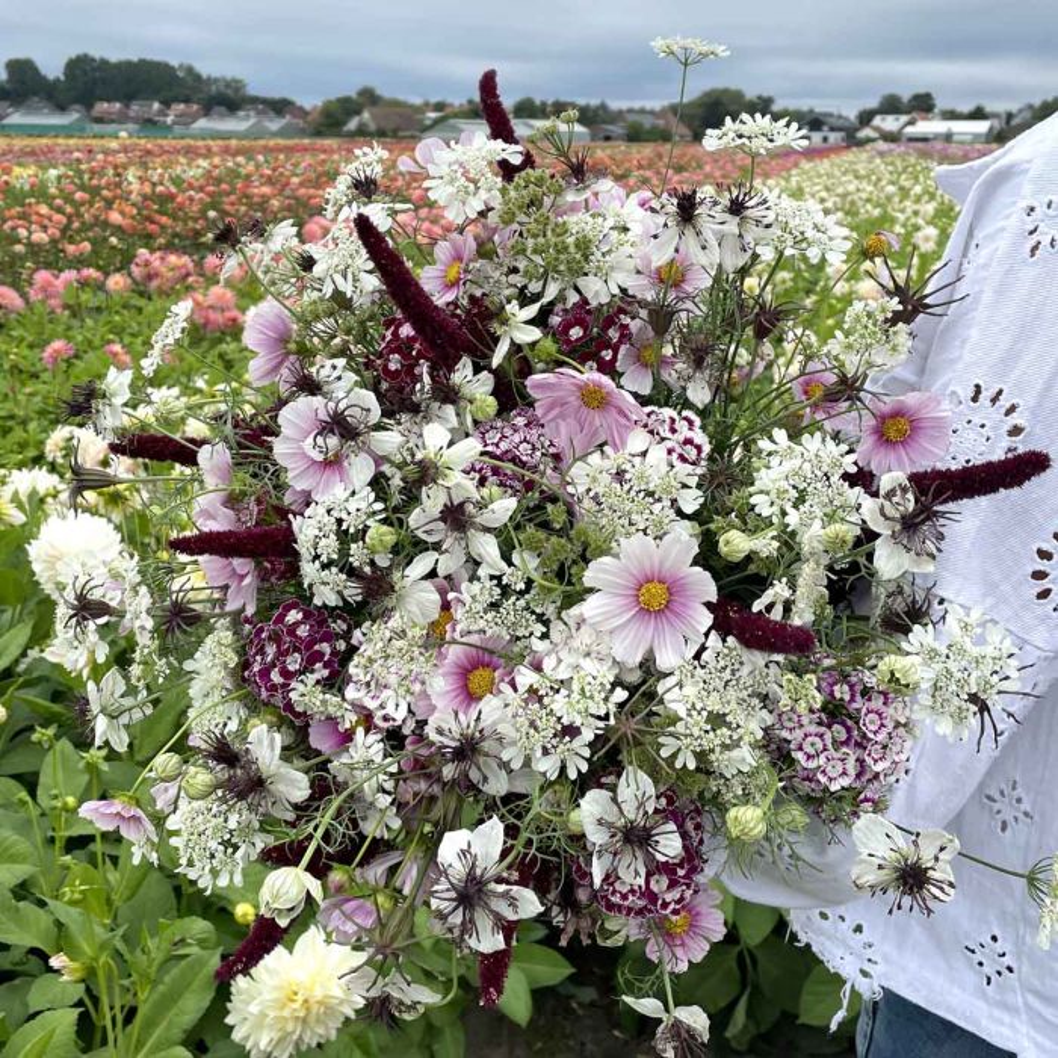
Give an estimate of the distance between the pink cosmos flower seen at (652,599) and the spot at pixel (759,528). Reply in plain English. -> That's roughly 91 mm.
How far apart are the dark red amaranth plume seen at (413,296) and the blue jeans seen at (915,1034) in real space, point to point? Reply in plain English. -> Looks like 705 mm.
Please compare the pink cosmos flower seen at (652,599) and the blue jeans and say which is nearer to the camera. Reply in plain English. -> I'd say the pink cosmos flower.
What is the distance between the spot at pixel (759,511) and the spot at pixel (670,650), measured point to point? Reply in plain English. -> Roughly 99 mm in a straight line.
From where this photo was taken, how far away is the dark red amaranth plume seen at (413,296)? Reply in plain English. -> It's about 872 mm away.
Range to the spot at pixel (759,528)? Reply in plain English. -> It's roughly 896 mm from the lens.
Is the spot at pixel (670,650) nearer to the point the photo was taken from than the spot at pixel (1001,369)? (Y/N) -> Y
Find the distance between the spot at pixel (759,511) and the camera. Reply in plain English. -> Close to 881 mm.
